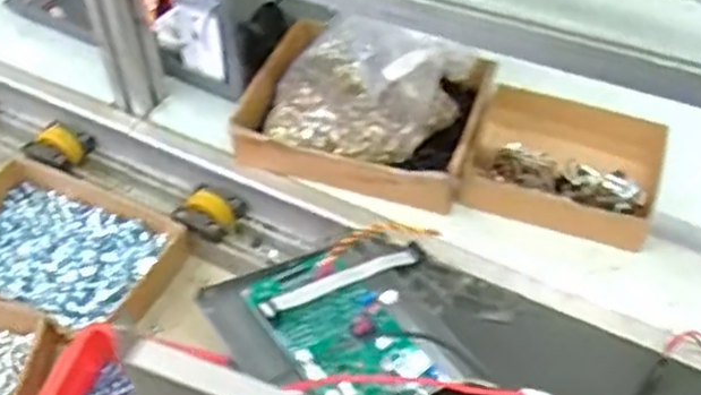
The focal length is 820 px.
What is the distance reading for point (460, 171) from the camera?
2.445 feet

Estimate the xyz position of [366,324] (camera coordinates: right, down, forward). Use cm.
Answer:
(1.3, 10.0, 64.4)

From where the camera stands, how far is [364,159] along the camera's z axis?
2.483ft

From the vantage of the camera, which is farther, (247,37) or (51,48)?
(51,48)

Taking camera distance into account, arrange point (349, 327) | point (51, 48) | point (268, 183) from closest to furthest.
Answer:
point (349, 327) < point (268, 183) < point (51, 48)

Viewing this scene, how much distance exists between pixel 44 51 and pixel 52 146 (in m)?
0.188

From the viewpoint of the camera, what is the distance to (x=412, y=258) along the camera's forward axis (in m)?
0.719

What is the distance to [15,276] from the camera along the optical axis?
790mm

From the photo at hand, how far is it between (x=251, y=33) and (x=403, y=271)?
0.930ft

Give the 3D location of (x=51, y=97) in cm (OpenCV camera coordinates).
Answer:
(-33.4, -11.1, 92.2)

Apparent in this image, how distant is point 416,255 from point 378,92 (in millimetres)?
164

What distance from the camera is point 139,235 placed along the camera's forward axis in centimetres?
82.5

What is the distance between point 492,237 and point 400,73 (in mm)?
172

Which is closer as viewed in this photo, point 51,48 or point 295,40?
point 295,40

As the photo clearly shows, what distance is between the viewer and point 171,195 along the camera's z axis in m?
0.878

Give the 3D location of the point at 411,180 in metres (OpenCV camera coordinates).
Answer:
(0.055, -0.015, 0.736)

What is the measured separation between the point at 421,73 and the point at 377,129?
2.67 inches

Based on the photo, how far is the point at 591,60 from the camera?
0.507 m

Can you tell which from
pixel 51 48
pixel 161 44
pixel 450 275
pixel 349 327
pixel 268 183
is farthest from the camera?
pixel 51 48

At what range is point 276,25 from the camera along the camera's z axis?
85.9 centimetres

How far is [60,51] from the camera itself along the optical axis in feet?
3.321

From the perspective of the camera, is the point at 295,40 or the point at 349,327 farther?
the point at 295,40

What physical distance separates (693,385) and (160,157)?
1.834 ft
